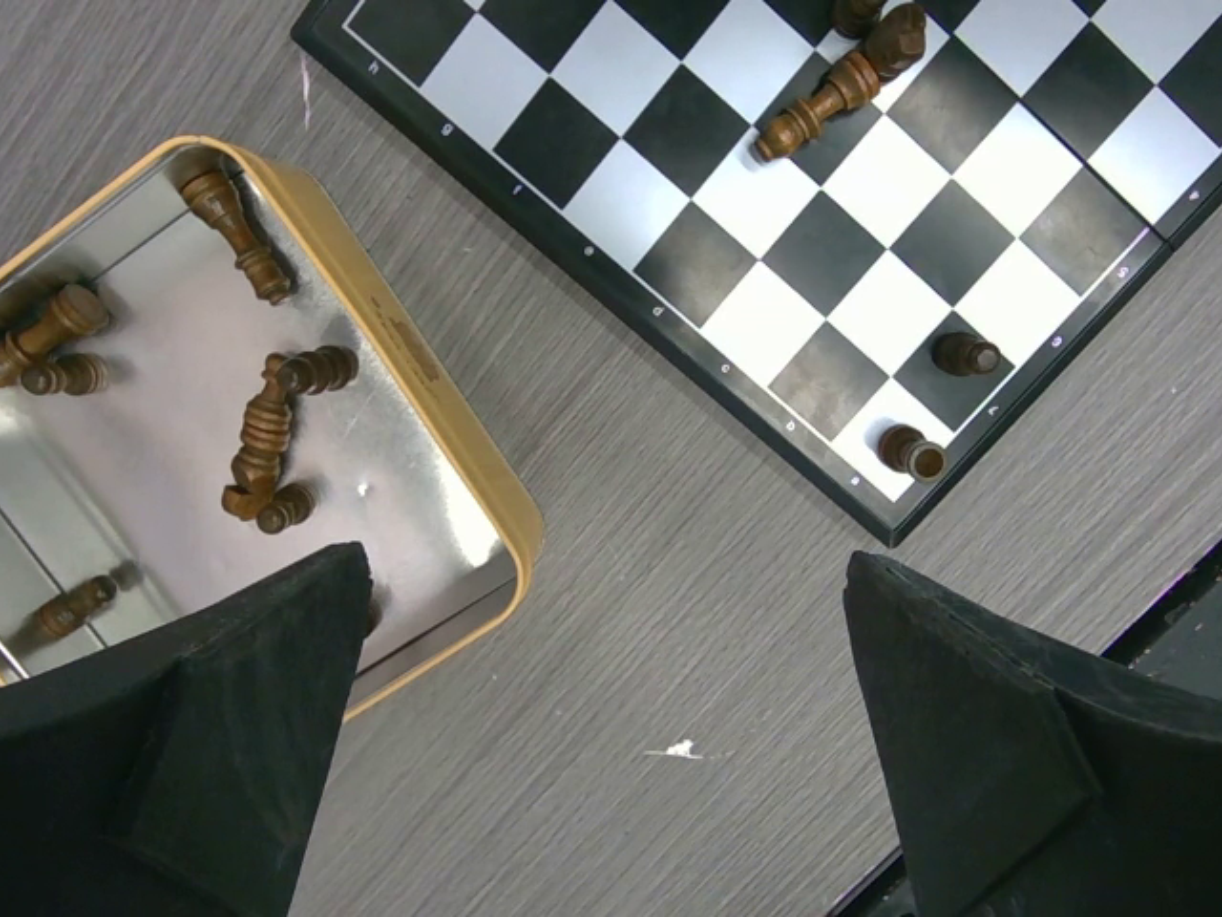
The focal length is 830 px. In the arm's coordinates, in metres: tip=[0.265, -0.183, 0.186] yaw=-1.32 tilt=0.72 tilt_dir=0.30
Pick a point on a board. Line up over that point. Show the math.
Board: pixel (980, 209)
Where the gripper would land: (629, 439)
Offset right in the image ≈ 0.121 m
Offset up in the image ≈ 0.082 m
Image right, in the arm's axes = (cos(yaw), sin(yaw)) = (cos(-1.32), sin(-1.32)) = (0.248, -0.969)
Image up, in the arm's axes = (-sin(yaw), cos(yaw)) = (0.969, 0.248)
Move = offset right × image right + offset up × image up = 0.121 × (0.248, -0.969) + 0.082 × (0.969, 0.248) = (0.109, -0.097) m
Goal = tip + move = (0.265, -0.183) + (0.109, -0.097) = (0.374, -0.280) m
Length of the move = √(0.109² + (-0.097)²) = 0.146 m
Lined up already (within 0.02 m)? 0.146 ≥ 0.02, so no
